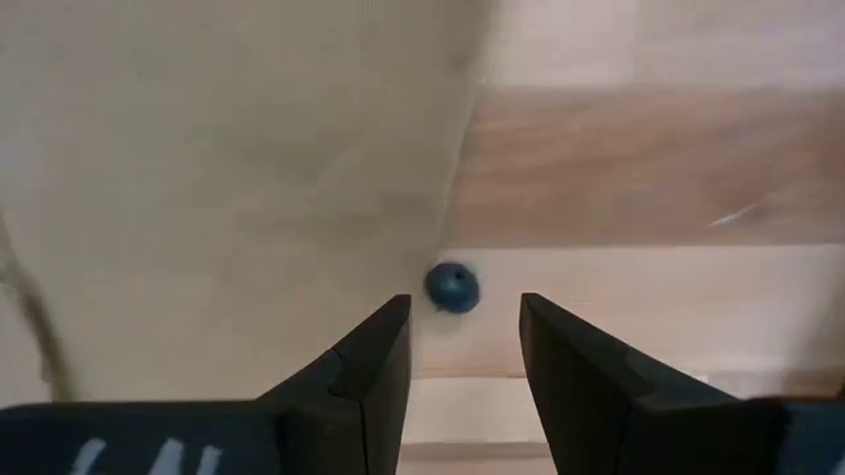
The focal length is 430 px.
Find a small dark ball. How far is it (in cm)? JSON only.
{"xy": [453, 290], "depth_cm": 12.2}
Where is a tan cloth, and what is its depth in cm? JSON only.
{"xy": [230, 131], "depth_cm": 10.4}
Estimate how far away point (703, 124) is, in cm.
11.0
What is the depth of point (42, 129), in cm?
10.0
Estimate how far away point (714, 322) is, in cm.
14.6
